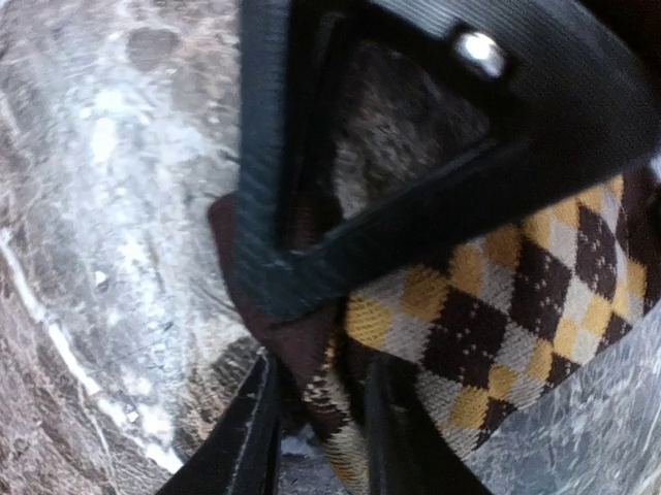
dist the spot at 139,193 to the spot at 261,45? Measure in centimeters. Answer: 5.7
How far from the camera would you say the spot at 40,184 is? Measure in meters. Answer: 0.080
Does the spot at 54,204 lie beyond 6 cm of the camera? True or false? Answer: True
